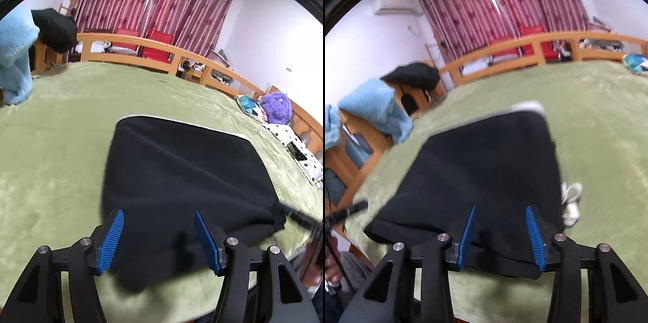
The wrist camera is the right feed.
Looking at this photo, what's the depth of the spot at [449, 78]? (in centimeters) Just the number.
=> 230.4
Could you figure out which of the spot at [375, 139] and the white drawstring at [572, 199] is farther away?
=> spot at [375, 139]
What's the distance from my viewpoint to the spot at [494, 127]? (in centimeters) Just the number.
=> 23.1
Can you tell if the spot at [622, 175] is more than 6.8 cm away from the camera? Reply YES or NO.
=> YES
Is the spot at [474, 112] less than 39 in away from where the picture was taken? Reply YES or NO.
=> YES
